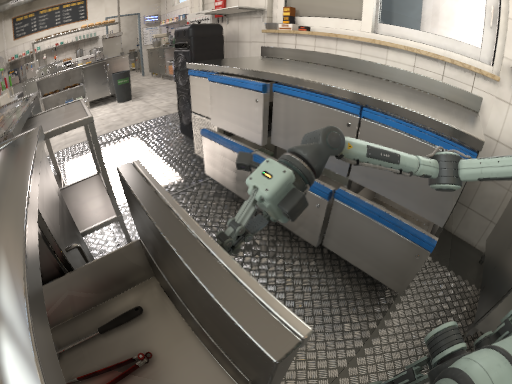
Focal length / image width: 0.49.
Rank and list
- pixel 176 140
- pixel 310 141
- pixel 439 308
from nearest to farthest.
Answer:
pixel 310 141
pixel 439 308
pixel 176 140

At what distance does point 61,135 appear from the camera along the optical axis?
111.64 inches

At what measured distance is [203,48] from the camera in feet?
6.315

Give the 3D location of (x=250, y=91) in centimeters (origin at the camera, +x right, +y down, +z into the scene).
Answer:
(-2.7, -49.7, 117.6)

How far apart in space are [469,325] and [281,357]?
138.2cm

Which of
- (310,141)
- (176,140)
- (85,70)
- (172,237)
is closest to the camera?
(172,237)

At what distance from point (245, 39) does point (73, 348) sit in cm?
264.7

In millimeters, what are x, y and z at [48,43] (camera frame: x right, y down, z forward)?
(-5634, -4032, 4306)

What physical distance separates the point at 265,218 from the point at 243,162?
0.093 m

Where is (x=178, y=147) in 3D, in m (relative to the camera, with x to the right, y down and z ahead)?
(-0.762, -0.437, 2.367)

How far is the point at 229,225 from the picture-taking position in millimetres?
344

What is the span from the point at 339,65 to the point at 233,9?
114.0 cm

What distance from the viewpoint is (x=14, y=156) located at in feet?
1.281

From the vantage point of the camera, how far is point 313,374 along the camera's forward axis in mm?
778

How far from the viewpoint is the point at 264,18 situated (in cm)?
192.7

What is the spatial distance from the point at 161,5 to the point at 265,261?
8.260 m

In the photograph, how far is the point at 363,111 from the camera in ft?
2.797

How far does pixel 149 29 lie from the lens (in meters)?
6.153

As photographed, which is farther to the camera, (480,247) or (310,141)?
(480,247)

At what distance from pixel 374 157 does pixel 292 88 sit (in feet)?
2.531

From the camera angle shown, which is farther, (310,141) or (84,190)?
(84,190)

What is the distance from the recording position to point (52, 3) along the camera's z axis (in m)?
3.756
